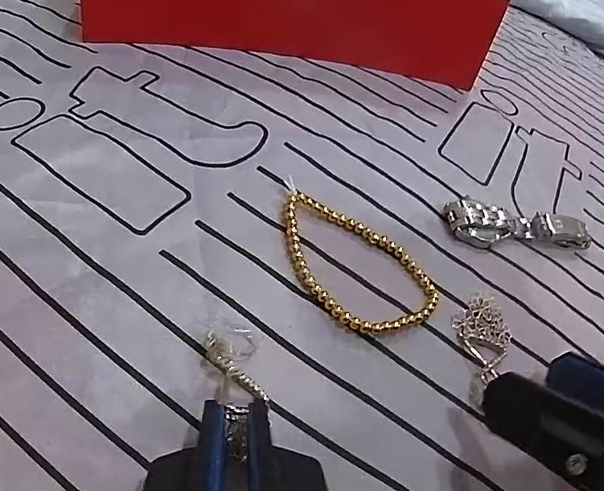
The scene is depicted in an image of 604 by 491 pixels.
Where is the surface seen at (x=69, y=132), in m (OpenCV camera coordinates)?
(-0.093, -0.048, 0.183)

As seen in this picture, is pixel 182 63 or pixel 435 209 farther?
pixel 182 63

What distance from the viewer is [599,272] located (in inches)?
8.22

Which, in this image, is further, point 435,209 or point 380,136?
point 380,136

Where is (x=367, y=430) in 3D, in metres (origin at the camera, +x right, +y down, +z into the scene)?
(0.020, 0.053, 0.137)

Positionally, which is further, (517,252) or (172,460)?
(517,252)

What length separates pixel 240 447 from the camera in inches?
4.84

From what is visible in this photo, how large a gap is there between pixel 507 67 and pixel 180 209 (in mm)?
275

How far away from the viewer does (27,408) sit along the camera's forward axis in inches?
4.54

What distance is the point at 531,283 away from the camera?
0.629ft

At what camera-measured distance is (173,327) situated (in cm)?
14.3

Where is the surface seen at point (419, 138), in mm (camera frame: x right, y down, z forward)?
(57, -52, 231)

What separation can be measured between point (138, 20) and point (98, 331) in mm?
171

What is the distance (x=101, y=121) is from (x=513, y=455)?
201 mm

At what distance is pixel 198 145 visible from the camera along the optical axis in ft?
0.634

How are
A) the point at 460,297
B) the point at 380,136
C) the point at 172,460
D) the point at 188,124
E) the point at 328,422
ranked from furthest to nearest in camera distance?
the point at 380,136 → the point at 188,124 → the point at 460,297 → the point at 328,422 → the point at 172,460

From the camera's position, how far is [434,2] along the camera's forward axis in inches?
9.22

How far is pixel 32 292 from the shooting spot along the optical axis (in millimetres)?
137

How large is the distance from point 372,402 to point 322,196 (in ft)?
0.270

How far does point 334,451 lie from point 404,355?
4.1 cm

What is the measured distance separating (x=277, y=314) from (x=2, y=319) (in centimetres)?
8.7

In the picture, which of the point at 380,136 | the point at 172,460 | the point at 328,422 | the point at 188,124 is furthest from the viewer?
the point at 380,136

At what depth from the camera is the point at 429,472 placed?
0.132m
